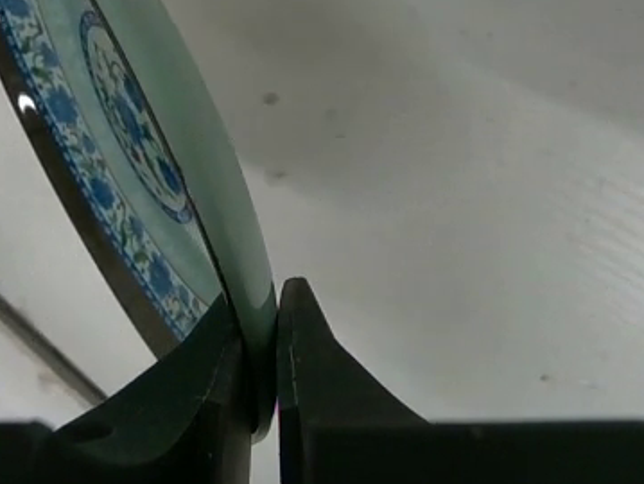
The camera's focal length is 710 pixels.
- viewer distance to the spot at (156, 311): 211 millimetres
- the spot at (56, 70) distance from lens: 194 millimetres
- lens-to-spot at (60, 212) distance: 334 millimetres
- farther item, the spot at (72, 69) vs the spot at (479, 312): The spot at (479, 312)
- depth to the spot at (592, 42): 171 millimetres
